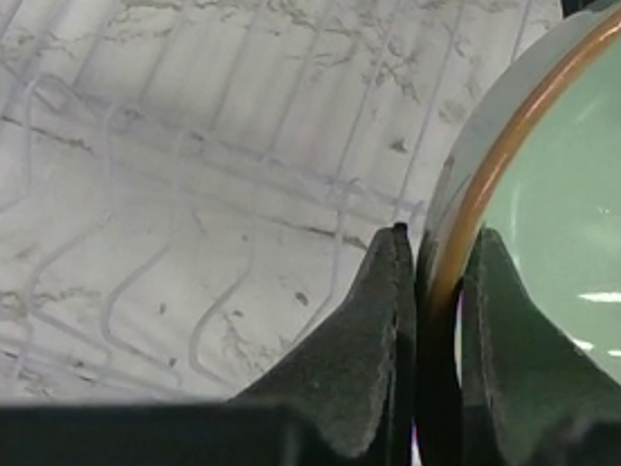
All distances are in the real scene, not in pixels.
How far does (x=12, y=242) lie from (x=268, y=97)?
12.6 centimetres

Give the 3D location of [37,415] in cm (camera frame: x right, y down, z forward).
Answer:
(-1.1, 0.7, 3.8)

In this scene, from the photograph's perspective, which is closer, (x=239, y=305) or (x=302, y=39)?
(x=239, y=305)

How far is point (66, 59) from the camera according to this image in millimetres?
419

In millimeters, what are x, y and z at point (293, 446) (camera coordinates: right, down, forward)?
(-1, 9, 40)

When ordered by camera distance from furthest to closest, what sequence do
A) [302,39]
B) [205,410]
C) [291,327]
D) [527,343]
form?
[302,39], [291,327], [527,343], [205,410]

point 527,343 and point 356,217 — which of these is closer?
point 527,343

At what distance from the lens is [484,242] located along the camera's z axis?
0.425 ft

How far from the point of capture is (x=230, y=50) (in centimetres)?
42.4

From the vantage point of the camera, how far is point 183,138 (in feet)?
1.356

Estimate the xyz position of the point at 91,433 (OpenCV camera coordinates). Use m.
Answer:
(-0.008, 0.008, 0.037)

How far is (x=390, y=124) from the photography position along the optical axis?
16.53 inches

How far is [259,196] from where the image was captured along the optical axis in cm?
40.9

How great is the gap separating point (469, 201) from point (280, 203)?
0.983 feet

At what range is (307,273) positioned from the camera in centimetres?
40.3

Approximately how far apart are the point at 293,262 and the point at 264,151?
5.3 centimetres

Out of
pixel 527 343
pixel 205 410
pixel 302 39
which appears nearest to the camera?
pixel 205 410

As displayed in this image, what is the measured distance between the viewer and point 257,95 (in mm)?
419

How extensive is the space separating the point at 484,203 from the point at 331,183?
0.988ft

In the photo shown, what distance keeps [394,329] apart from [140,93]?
33.7cm

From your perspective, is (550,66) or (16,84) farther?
(16,84)

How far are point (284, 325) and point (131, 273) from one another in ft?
0.227

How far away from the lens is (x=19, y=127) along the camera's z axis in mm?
411
